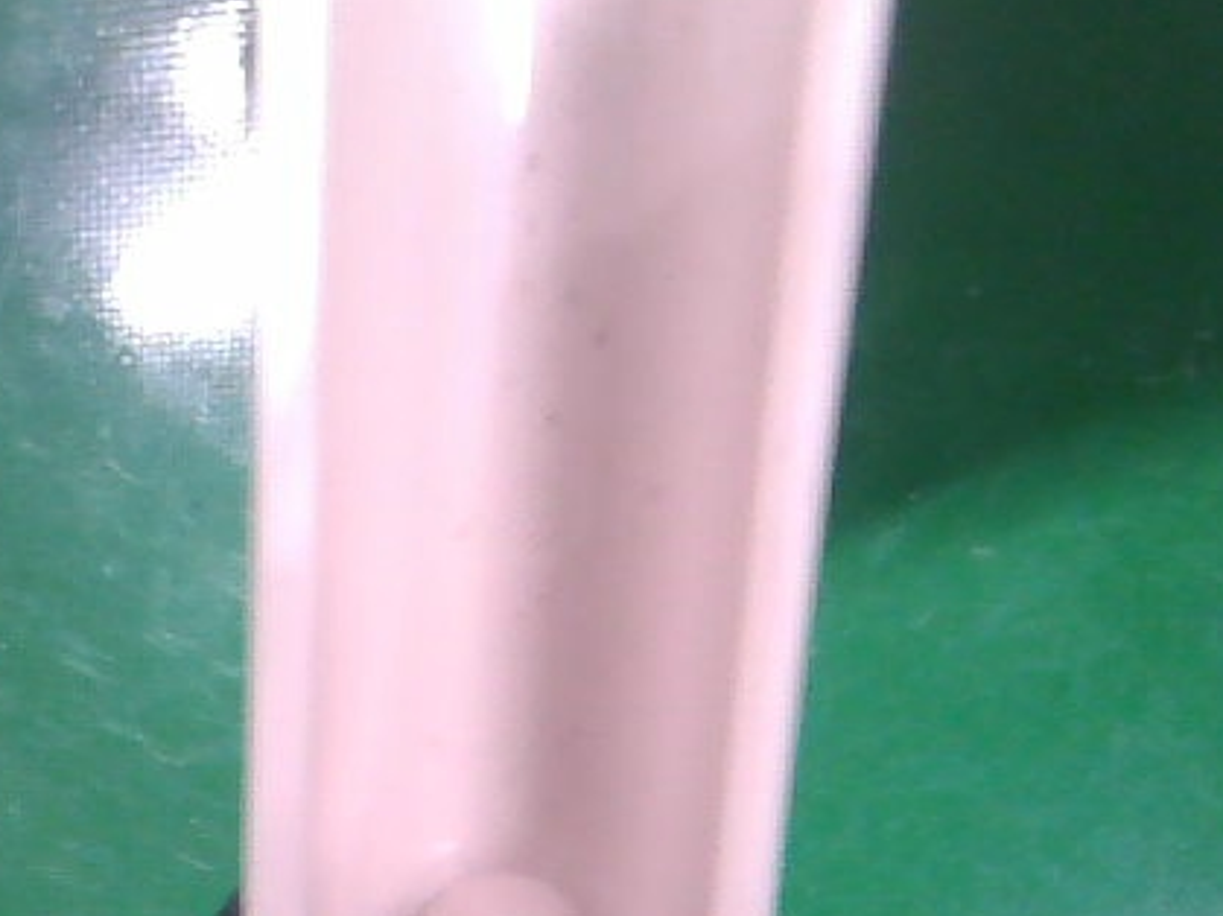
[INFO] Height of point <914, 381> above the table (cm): 0.0
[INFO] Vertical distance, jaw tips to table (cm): 6.9
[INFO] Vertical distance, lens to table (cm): 15.2
